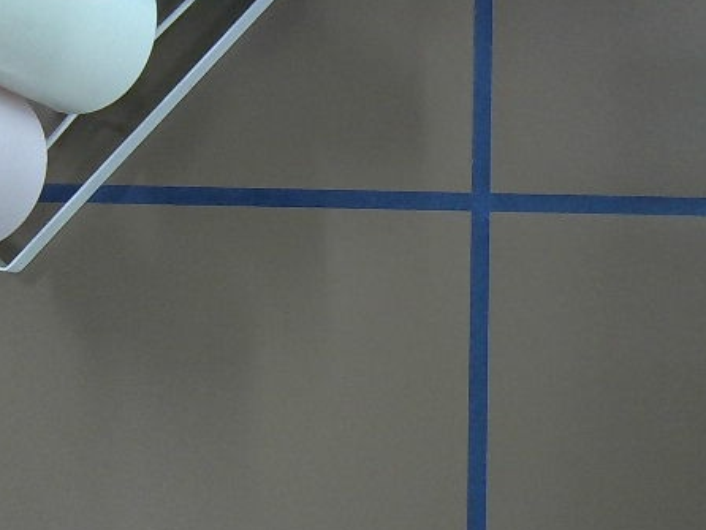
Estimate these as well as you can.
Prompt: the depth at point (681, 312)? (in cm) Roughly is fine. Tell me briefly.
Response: From where the picture was taken, point (681, 312) is about 39 cm away.

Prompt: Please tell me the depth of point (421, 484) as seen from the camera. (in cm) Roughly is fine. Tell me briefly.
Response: The distance between the lens and point (421, 484) is 38 cm.

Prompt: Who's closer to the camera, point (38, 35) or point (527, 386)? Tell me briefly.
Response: Comparing how far point (38, 35) and point (527, 386) are from the camera, the nearer is point (38, 35).

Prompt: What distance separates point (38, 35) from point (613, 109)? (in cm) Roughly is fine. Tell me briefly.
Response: The estimated distance from point (613, 109) to point (38, 35) is 28 cm.

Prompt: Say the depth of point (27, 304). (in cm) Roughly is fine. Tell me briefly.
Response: From where the picture was taken, point (27, 304) is about 39 cm away.

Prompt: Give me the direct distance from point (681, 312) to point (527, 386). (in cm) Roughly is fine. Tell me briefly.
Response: Measured point to point, point (681, 312) and point (527, 386) are 9 cm apart.

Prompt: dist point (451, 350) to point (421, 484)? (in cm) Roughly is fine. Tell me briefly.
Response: A straight line from point (451, 350) to point (421, 484) would be 7 cm long.

